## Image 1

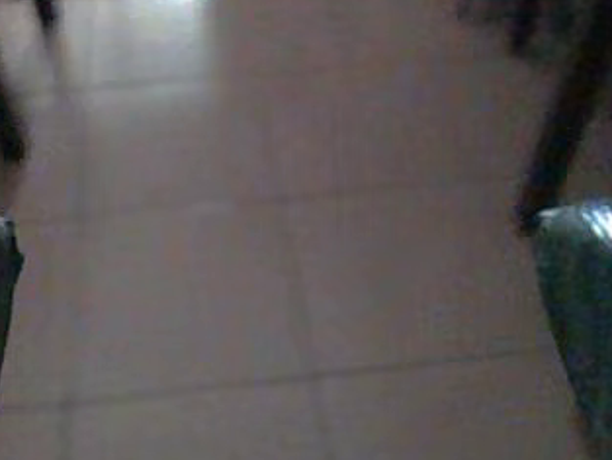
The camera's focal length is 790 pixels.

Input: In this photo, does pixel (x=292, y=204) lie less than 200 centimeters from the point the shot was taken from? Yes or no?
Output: Yes
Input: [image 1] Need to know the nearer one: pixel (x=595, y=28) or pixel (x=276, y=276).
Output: pixel (x=595, y=28)
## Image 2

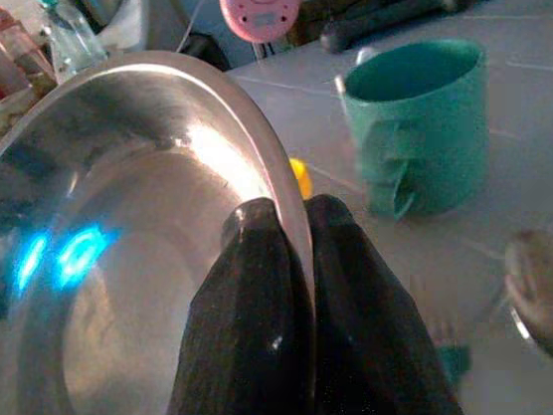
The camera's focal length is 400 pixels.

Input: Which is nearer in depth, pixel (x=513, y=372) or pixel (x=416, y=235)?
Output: pixel (x=513, y=372)
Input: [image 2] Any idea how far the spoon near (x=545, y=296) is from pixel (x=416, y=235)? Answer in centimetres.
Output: 7.1
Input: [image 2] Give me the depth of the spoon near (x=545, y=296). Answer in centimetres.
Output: 19.0
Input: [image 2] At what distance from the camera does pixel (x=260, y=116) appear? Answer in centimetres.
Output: 9.1
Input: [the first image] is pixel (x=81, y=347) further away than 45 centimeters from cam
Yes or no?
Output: Yes
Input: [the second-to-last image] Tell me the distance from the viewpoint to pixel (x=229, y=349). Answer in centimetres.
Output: 94.5
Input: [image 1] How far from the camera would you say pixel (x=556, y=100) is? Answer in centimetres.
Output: 89.9
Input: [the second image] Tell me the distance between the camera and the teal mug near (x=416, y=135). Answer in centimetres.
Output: 21.1
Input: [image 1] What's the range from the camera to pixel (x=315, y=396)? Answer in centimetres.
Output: 91.4
